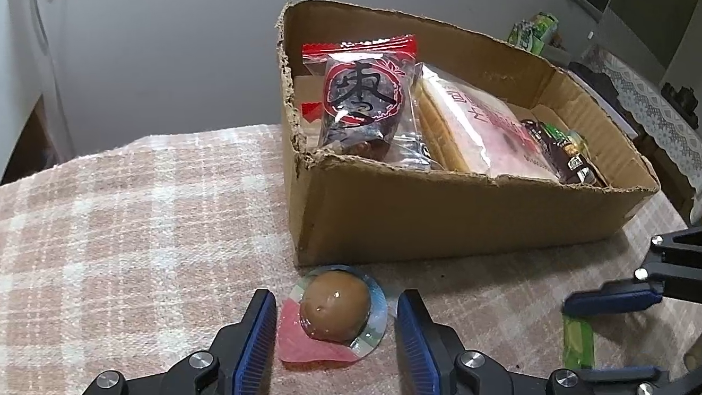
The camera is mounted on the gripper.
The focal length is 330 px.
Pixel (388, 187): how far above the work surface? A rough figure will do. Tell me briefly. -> It's 57 mm up.
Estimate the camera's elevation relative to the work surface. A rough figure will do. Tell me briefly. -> The camera is at 124 mm.
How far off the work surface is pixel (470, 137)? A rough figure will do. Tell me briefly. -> It's 43 mm up.
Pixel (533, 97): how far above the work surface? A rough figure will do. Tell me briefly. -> It's 24 mm up.
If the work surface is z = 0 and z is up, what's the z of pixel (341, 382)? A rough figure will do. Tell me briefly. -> It's 0 mm up.
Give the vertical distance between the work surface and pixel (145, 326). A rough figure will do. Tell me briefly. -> Its height is 0 mm.
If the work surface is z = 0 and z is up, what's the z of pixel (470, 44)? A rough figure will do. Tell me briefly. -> It's 54 mm up.
